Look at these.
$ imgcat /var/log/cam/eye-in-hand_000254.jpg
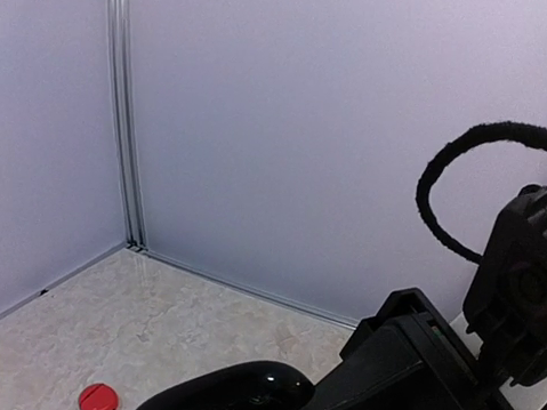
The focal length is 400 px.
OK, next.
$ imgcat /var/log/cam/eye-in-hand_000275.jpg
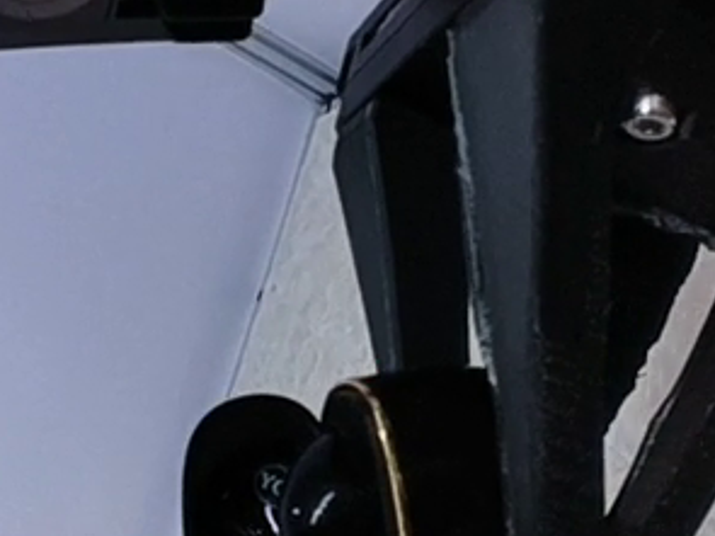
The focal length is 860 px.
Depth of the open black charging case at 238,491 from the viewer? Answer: About 115 mm
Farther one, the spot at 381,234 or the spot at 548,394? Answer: The spot at 381,234
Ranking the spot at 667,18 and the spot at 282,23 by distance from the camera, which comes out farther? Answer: The spot at 282,23
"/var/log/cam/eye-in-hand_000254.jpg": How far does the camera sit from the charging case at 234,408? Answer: About 89 mm
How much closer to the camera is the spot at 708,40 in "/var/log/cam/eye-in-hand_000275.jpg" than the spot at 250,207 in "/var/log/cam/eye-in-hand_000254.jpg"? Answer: 596 mm
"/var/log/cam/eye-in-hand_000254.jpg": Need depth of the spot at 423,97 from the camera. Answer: About 500 mm
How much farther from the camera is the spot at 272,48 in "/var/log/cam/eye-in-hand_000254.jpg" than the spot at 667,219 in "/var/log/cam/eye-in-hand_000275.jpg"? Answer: 472 mm
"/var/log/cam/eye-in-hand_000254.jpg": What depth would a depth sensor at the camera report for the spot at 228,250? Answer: About 753 mm
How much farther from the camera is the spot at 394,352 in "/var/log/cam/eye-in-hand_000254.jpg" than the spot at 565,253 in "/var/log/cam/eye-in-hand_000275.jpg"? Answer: 35 mm
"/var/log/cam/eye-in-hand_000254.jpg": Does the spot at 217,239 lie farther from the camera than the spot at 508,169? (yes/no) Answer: Yes
